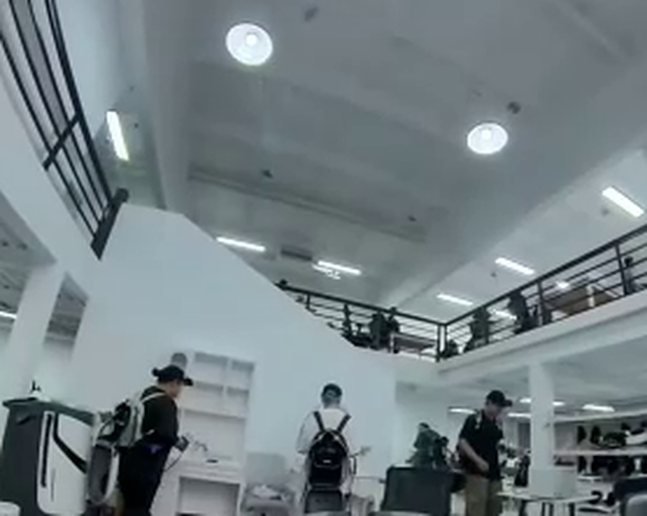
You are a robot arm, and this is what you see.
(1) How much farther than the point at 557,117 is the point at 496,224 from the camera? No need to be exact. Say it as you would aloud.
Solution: Six feet.
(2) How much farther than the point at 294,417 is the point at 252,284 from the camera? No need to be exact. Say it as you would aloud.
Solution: Two feet.
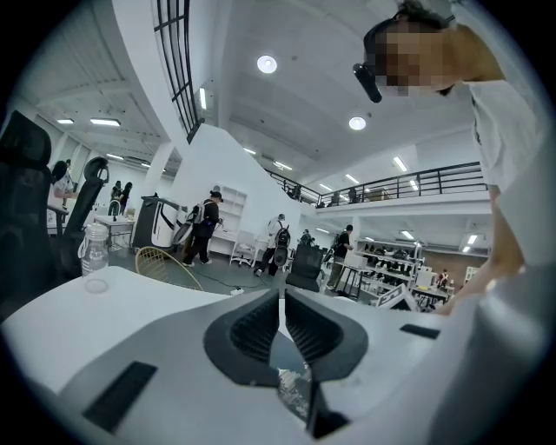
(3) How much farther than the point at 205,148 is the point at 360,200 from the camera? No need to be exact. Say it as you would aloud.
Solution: Five feet.
